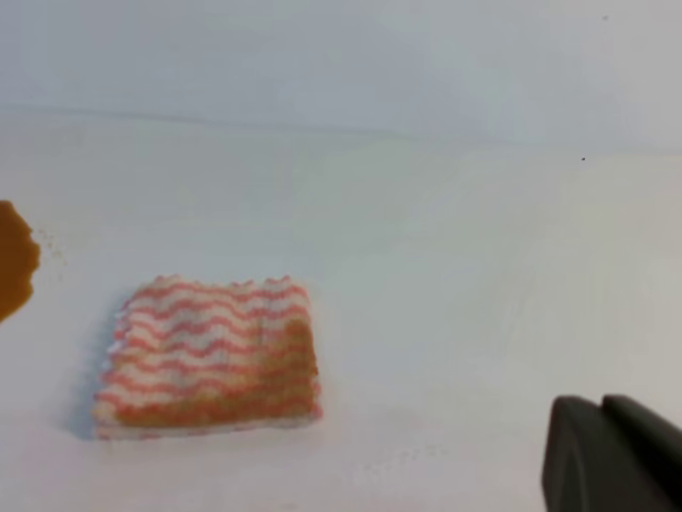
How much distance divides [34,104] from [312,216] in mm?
285

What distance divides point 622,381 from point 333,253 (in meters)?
0.191

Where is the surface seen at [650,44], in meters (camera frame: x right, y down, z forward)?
(0.268, -0.192, 0.544)

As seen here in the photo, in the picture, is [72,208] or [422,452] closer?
[422,452]

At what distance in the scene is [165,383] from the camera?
0.316 metres

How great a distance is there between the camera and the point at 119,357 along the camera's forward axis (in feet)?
1.061

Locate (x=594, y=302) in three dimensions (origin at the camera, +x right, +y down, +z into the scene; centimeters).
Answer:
(16.9, 1.8, 41.6)

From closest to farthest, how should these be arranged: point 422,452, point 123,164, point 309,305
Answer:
point 422,452, point 309,305, point 123,164

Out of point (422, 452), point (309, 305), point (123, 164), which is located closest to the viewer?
point (422, 452)

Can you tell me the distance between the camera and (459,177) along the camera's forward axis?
0.537 meters

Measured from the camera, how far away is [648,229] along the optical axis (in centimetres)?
49.5

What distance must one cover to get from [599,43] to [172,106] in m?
0.367

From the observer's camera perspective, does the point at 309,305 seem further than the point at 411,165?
No

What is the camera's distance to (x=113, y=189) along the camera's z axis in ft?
1.577

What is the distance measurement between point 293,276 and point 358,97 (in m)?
0.228

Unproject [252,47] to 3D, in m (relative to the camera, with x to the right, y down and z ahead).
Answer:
(-0.064, -0.189, 0.543)

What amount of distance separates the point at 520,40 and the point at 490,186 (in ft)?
0.409

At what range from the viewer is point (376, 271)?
16.67 inches

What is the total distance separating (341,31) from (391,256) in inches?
8.35

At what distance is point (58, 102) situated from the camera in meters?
0.571

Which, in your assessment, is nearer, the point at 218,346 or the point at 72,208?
the point at 218,346

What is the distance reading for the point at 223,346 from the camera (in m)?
0.333

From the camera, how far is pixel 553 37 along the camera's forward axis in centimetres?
53.9
